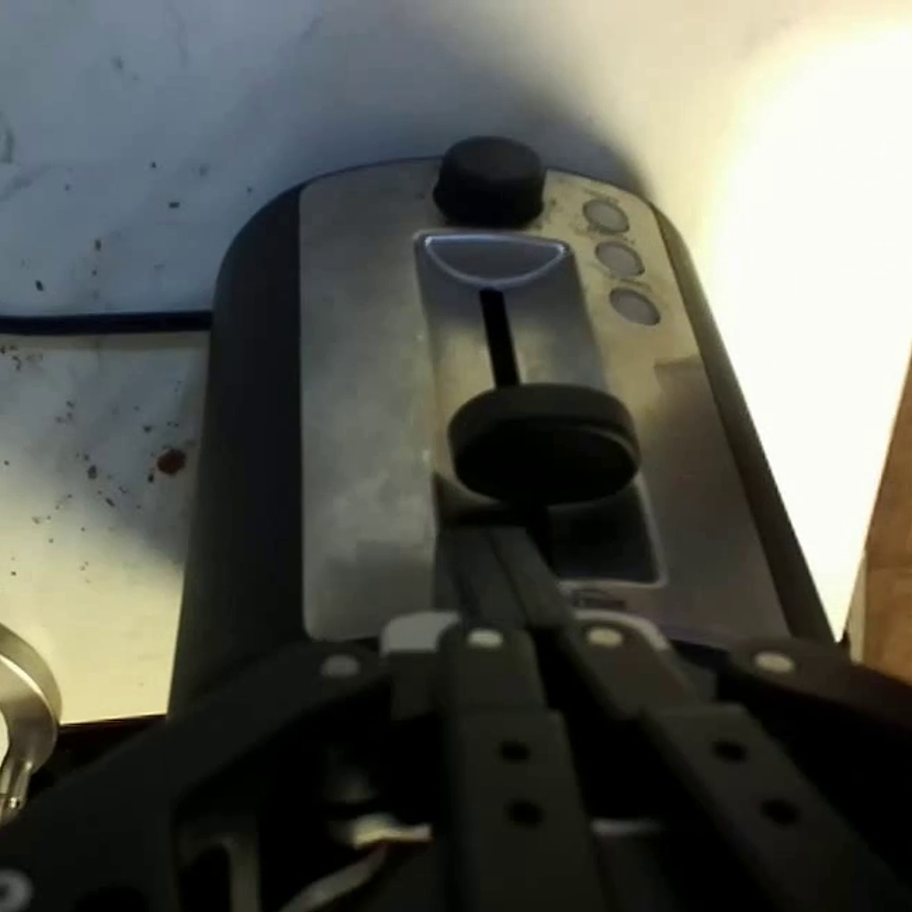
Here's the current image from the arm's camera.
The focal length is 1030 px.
The span of the black dial at (491, 181) from edge to edge is 1.1 in.
